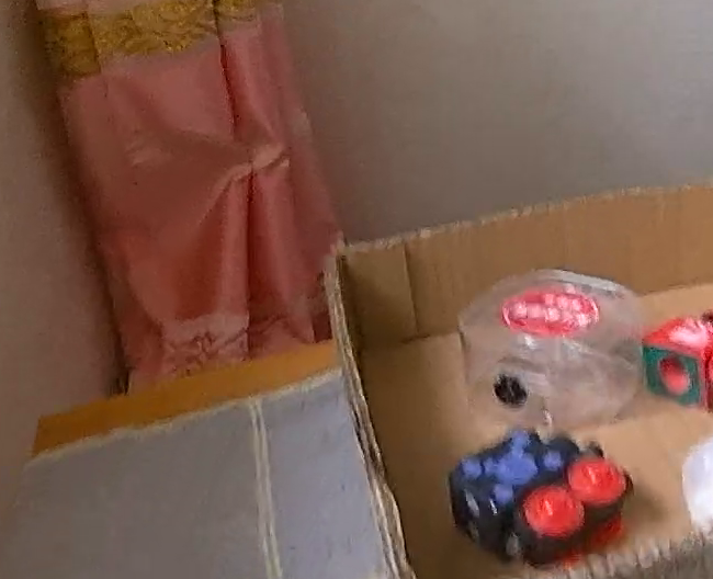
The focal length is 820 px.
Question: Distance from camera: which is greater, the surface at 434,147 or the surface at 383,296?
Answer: The surface at 434,147

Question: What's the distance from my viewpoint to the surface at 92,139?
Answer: 712 mm

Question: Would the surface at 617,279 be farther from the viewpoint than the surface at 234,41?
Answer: No

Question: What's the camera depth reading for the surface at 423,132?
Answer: 1066 mm

